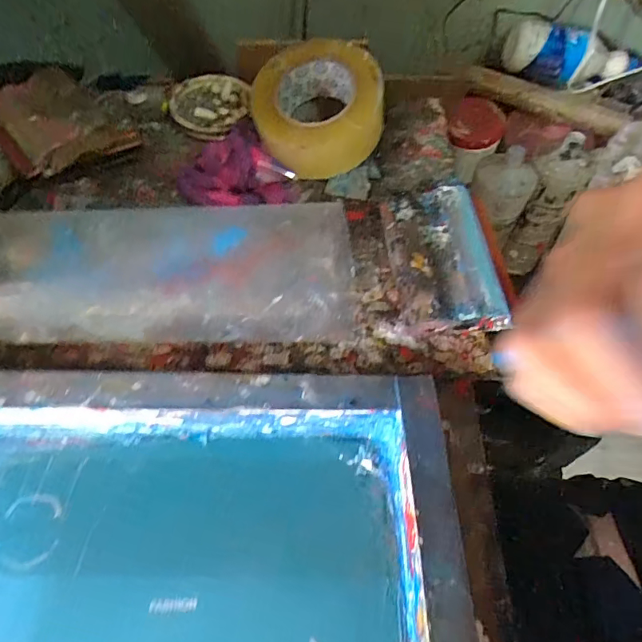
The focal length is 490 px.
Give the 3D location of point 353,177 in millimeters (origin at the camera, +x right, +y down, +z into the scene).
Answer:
(33, -147, 531)

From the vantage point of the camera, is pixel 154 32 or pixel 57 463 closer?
pixel 57 463

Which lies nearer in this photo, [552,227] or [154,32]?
[552,227]

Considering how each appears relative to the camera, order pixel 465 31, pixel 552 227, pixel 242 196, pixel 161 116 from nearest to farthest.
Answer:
pixel 242 196 → pixel 161 116 → pixel 552 227 → pixel 465 31

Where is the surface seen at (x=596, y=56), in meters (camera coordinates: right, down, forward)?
(0.433, -0.413, 0.828)

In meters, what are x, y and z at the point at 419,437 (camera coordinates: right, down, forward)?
(0.069, 0.084, 0.346)

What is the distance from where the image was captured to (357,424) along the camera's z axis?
381mm

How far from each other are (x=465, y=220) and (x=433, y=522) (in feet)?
0.926

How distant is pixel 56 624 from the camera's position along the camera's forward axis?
300mm

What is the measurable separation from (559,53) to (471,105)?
0.172m

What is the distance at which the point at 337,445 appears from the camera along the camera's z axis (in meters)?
0.381

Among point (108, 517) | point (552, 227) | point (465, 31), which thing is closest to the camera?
point (108, 517)

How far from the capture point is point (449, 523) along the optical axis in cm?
31.8

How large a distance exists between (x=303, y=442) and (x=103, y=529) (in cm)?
15.7

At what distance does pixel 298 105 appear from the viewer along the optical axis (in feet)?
1.876

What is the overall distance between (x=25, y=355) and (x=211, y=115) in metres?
0.338

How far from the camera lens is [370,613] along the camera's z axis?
0.319 m

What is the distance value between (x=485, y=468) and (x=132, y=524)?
0.877ft

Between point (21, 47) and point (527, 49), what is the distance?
86.7cm

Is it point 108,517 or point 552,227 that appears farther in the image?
point 552,227

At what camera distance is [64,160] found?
0.481 m

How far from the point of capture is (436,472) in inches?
13.15

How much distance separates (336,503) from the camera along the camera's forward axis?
0.356 metres
